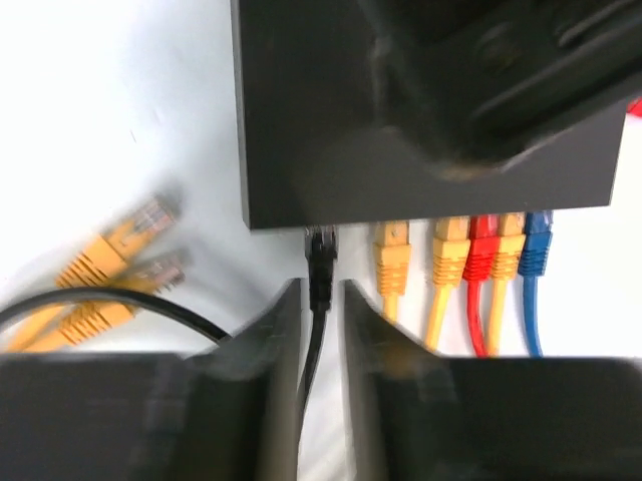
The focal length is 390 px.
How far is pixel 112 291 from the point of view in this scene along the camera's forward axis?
0.129m

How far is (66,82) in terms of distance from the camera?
0.125 metres

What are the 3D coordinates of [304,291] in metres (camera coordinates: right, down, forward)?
(-0.009, 0.020, 0.163)

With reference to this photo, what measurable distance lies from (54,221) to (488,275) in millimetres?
172

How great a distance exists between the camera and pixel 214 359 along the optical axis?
0.249ft

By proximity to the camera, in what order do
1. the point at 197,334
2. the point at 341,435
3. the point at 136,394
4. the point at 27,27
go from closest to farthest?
1. the point at 136,394
2. the point at 27,27
3. the point at 197,334
4. the point at 341,435

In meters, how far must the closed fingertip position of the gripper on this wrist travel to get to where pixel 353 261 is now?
0.025

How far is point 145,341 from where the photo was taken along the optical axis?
150 millimetres

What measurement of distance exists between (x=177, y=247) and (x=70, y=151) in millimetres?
47

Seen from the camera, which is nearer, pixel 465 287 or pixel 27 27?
pixel 27 27

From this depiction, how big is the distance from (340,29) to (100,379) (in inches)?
4.82

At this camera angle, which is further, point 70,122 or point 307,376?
point 307,376

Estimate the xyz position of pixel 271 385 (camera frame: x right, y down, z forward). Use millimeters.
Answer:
(-9, 24, 65)

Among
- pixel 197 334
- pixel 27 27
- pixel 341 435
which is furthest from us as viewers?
pixel 341 435

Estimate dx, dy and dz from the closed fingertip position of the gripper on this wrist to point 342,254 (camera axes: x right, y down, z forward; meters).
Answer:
(0.008, -0.013, 0.017)

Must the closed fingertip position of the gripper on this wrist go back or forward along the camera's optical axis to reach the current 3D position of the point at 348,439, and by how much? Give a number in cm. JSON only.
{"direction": "forward", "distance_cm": 3.9}

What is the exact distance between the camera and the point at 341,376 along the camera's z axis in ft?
0.587

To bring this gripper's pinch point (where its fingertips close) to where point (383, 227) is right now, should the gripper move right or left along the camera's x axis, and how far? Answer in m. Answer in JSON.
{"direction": "right", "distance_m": 0.025}

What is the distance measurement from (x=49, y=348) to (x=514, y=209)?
7.05 inches

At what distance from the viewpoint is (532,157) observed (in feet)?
0.508

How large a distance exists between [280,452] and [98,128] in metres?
0.117

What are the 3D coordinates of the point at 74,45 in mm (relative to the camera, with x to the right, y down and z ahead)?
(-80, -63, 123)

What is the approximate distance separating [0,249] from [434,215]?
15.2 centimetres

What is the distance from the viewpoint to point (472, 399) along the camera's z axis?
0.032 meters

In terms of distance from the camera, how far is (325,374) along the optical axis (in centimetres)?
17.7

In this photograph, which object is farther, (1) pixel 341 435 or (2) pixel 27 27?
(1) pixel 341 435

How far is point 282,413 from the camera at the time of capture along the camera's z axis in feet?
0.268
